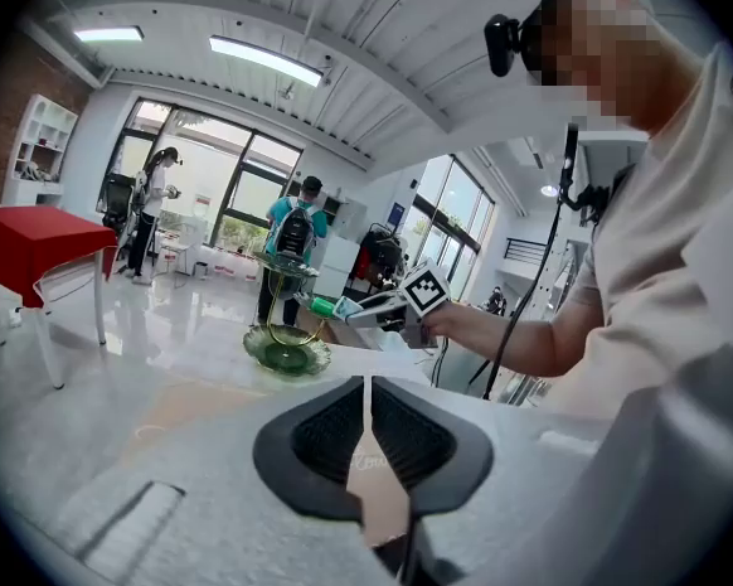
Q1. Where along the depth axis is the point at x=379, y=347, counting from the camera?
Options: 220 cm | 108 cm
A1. 220 cm

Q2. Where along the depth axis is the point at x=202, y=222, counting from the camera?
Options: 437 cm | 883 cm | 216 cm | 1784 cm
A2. 216 cm

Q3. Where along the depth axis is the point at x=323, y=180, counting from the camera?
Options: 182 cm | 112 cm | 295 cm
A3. 295 cm

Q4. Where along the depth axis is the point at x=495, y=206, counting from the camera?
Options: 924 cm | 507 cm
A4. 507 cm

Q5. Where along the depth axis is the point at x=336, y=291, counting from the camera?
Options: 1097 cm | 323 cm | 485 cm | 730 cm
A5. 323 cm

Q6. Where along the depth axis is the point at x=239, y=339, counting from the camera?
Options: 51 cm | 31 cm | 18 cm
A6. 51 cm

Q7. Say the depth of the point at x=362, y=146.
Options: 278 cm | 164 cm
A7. 278 cm

